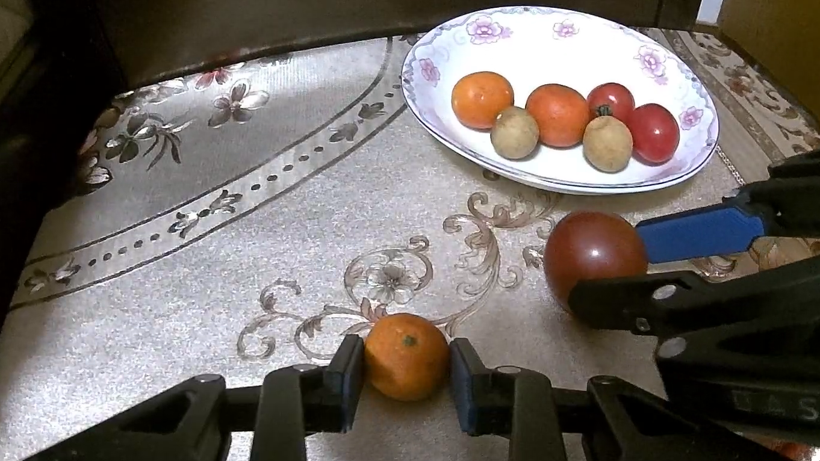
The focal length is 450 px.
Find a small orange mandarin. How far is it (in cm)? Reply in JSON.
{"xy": [407, 365], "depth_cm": 13.8}
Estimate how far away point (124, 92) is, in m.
0.299
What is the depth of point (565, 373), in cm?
16.0
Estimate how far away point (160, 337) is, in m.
0.176
